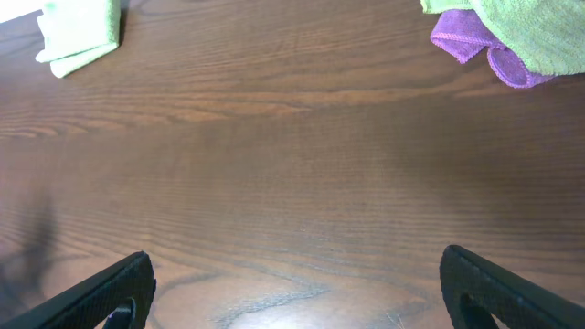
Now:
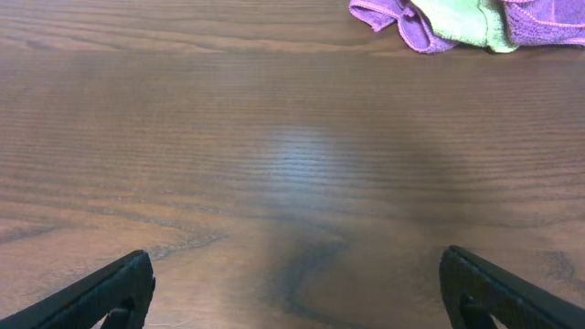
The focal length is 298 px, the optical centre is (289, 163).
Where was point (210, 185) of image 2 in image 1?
[313, 245]
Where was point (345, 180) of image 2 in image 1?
[427, 244]
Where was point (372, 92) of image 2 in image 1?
[456, 145]
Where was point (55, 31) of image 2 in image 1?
[182, 104]
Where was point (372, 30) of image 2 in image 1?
[458, 62]
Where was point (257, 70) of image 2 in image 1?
[341, 128]
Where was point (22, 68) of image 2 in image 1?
[170, 142]
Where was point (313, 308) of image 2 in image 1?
out of view
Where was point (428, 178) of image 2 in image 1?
[513, 245]
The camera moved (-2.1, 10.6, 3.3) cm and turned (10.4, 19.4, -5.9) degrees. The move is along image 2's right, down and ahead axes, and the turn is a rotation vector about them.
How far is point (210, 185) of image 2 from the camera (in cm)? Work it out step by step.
In image 1: (313, 245)
Lens distortion: small
Corrected for the turn = (313, 245) rotated by (-10.4, -19.4, 5.9) degrees = (195, 309)
Disparity in y = 309 - 185 = 124 px
Pixels from centre = 309 - 163 = 146 px
Depth = (focal length × move down - pixels from centre × move ahead) / disparity = (298 × 10.6 - 146 × 3.3) / 124 = (3158.8 - 481.8) / 124 = 2677 / 124 = 21.6 cm
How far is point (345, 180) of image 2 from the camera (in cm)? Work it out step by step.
In image 1: (427, 244)
Lens distortion: small
Corrected for the turn = (427, 244) rotated by (-10.4, -19.4, 5.9) degrees = (311, 305)
Disparity in y = 305 - 180 = 125 px
Pixels from centre = 305 - 163 = 142 px
Depth = (focal length × move down - pixels from centre × move ahead) / disparity = (298 × 10.6 - 142 × 3.3) / 125 = (3158.8 - 468.6) / 125 = 2690.2 / 125 = 21.5 cm
